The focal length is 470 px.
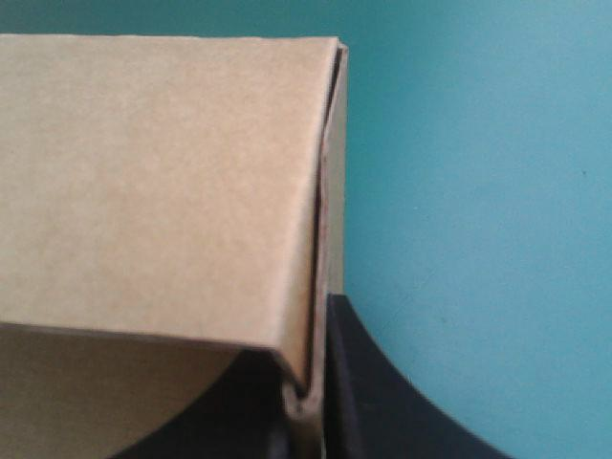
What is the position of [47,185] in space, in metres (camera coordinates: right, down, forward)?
(-0.052, -0.004, 0.096)

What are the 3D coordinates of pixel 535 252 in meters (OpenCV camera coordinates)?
(0.121, 0.024, 0.252)

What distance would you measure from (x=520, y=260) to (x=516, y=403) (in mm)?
71

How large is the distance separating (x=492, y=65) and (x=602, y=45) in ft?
0.21

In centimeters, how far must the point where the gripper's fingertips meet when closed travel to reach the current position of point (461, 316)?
14.9

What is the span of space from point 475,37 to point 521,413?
232 mm

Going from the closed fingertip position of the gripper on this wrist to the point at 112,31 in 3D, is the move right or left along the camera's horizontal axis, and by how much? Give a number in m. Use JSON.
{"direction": "left", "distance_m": 0.160}

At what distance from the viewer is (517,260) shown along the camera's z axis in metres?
0.25

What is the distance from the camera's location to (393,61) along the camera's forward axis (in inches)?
12.82

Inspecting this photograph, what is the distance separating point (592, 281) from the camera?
0.24 metres

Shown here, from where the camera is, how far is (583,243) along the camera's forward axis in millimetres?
248

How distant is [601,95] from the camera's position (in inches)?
11.02

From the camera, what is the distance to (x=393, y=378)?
8.3 cm

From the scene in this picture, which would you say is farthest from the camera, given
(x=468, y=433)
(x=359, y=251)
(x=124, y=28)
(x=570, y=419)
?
(x=124, y=28)

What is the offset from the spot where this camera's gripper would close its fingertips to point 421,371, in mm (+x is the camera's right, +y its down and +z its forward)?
(57, 50, 117)

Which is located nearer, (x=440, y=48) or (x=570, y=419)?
(x=570, y=419)

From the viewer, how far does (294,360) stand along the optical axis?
0.08 meters

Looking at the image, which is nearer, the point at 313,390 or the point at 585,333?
the point at 313,390

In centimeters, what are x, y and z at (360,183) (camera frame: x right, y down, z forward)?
(3.4, -1.5, 29.1)

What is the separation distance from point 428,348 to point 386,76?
0.18m

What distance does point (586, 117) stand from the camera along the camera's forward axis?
27.6 centimetres

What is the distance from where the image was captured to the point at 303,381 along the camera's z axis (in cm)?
8.0

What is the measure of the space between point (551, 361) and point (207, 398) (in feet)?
0.68

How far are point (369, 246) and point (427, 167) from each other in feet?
0.20

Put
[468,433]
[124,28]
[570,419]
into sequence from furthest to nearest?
[124,28]
[570,419]
[468,433]

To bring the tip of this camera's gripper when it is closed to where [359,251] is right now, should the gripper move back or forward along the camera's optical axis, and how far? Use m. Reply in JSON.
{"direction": "forward", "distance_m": 0.150}

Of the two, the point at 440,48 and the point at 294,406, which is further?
the point at 440,48
